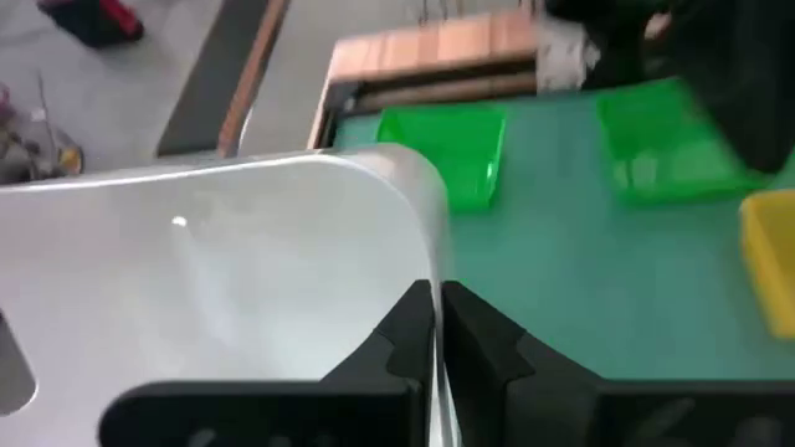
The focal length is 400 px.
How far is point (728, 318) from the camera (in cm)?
33.7
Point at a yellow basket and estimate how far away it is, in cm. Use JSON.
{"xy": [768, 206], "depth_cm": 32.1}
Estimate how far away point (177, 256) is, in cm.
17.2
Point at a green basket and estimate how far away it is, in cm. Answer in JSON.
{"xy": [451, 132], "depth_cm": 48.3}
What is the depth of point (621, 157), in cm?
42.6
